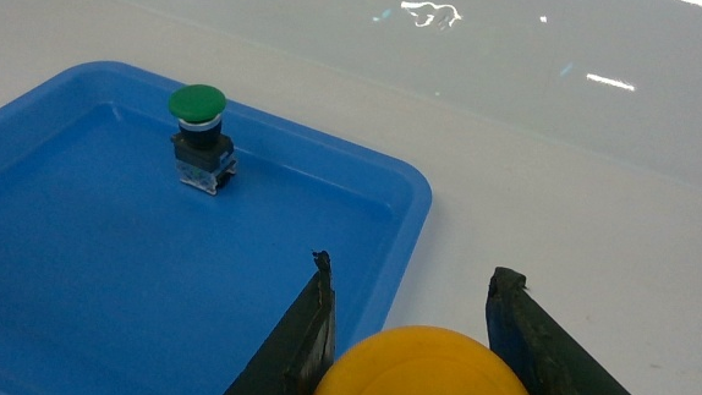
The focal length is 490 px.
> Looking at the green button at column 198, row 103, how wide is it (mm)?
36 mm.
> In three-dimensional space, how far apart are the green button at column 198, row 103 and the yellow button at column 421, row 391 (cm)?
29.4 cm.
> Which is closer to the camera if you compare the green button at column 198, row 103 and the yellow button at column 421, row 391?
The yellow button.
